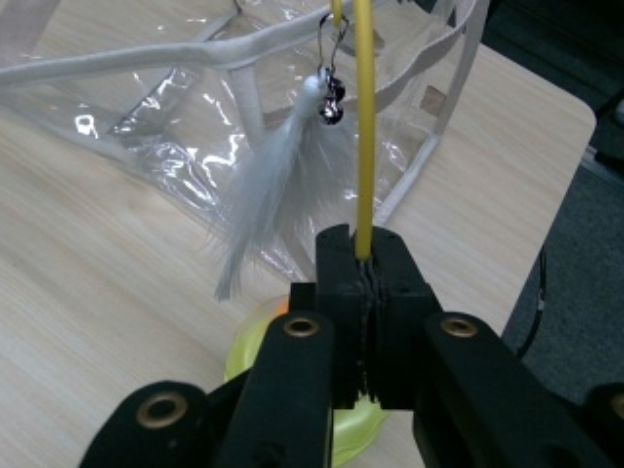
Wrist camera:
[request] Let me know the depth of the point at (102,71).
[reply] The depth is 18.9 centimeters.
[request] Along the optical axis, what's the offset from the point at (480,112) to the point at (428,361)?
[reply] Something like -34.1 centimeters.
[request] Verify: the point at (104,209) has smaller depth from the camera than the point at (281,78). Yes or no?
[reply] yes
